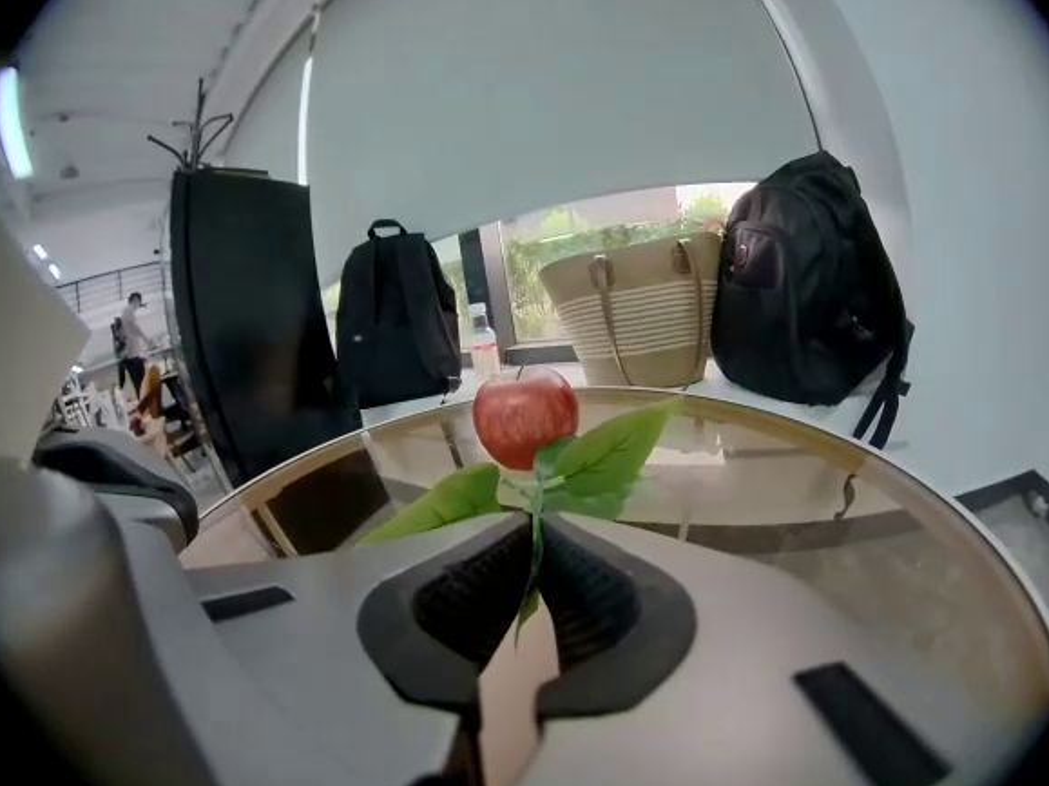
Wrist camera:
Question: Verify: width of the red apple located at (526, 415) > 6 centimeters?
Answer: Yes.

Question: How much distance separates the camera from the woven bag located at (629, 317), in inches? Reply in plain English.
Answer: In this image, the depth of the woven bag located at (629, 317) is roughly 18.7 inches.

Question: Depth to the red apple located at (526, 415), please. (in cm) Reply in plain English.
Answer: The red apple located at (526, 415) sits 18.6 centimeters from the camera.

